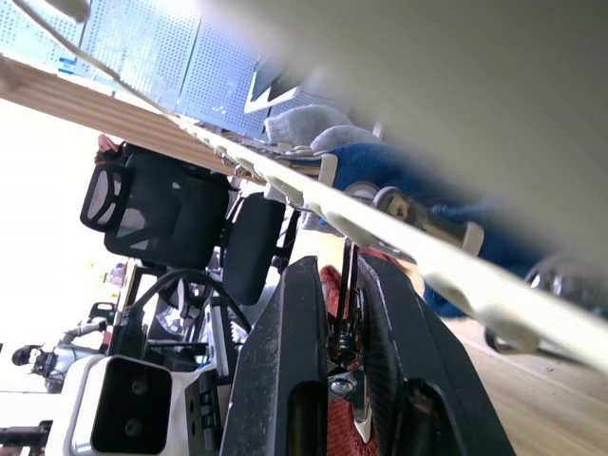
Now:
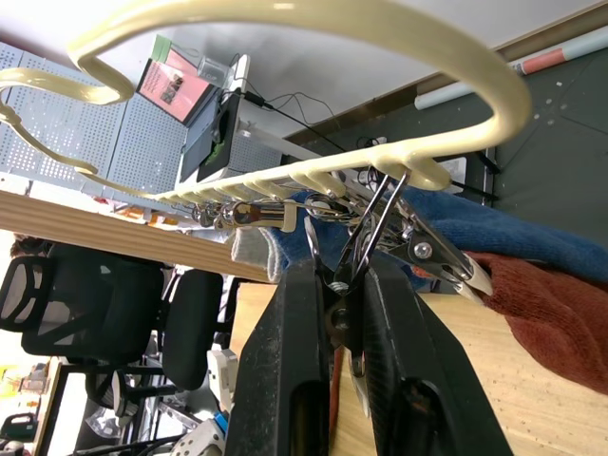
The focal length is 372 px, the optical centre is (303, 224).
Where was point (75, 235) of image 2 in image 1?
[144, 139]
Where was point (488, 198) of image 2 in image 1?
hidden
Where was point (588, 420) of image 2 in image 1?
out of view
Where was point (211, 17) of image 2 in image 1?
out of view
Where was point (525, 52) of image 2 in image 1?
out of view
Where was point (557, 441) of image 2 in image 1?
out of view
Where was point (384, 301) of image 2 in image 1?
on the gripper
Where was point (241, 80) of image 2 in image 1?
out of view
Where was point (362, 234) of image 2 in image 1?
moved
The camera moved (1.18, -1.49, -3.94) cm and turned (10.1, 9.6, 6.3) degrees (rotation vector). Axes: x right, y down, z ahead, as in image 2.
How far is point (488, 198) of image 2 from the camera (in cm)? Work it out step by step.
In image 1: hidden, so can't triangulate
Depth by eye ≈ 96.9 cm
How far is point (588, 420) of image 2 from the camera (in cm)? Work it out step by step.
In image 1: out of view, so can't triangulate
Depth by eye ≈ 25.6 cm
